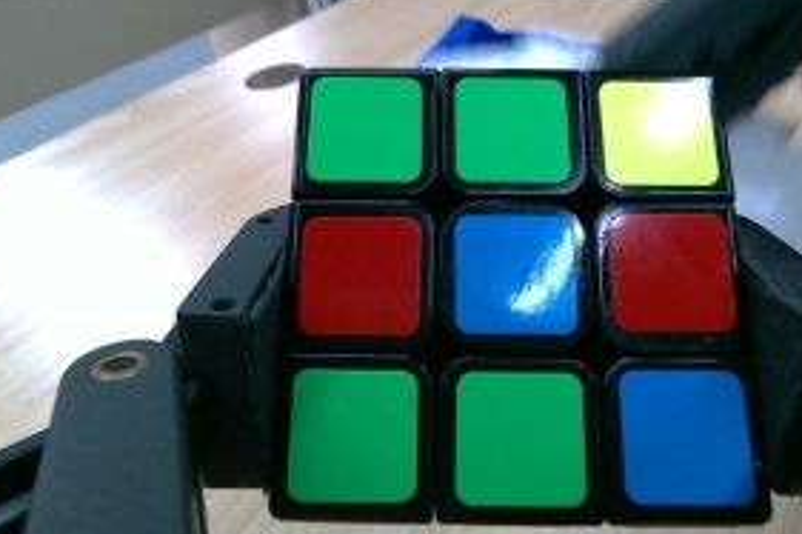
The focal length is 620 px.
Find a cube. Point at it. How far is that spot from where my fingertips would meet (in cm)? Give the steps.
Where the fingertips would meet: at (485, 248), depth ≈ 11.2 cm
Cube: at (518, 292), depth ≈ 8.3 cm
Ahead = object depth − fingertip depth = 8.3 − 11.2 = -2.9 cm
Right of the fingertips ≈ 0.2 cm
Down from the fingertips ≈ 0.5 cm
Distance = √(ahead² + right² + down²) = √((-2.9)² + 0.2² + 0.5²) = 2.9 cm
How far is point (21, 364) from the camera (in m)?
0.265
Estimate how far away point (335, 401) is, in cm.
8.0
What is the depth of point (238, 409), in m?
0.074
